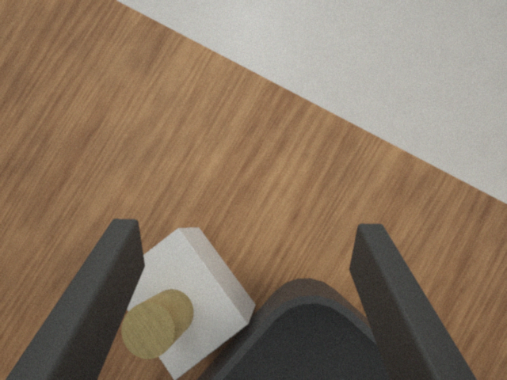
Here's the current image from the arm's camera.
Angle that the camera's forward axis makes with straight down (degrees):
8 degrees
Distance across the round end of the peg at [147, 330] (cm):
3cm
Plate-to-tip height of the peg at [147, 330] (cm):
5cm
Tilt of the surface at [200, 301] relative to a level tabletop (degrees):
0 degrees
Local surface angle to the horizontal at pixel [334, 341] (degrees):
0 degrees
